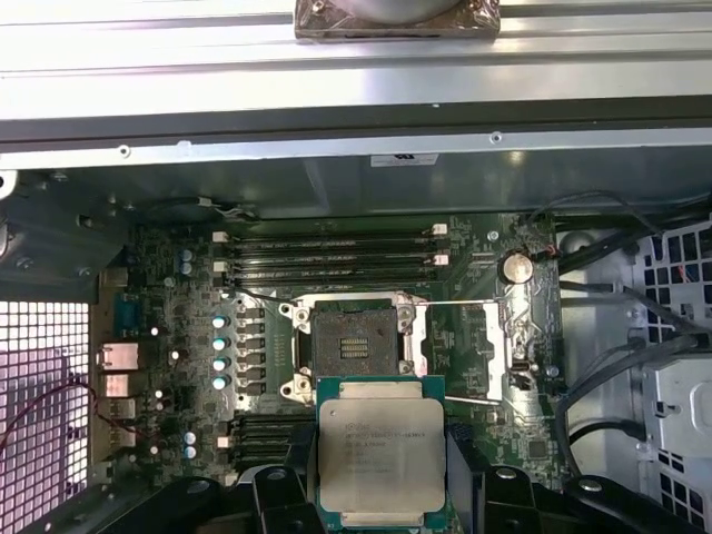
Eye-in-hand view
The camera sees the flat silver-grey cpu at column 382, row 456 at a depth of 152 mm.
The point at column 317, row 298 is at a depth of 305 mm.
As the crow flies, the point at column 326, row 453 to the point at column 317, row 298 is 159 mm.
